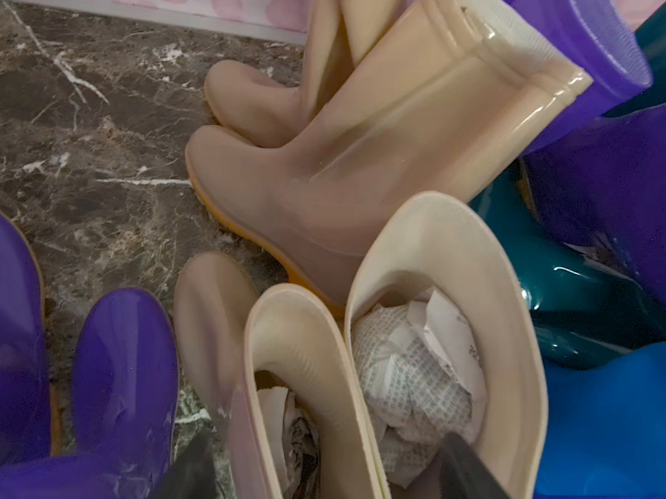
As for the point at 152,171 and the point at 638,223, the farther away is the point at 152,171.
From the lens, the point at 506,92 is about 26cm away.
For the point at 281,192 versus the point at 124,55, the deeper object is the point at 124,55.
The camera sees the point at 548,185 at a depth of 42cm.
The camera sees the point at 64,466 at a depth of 21cm.
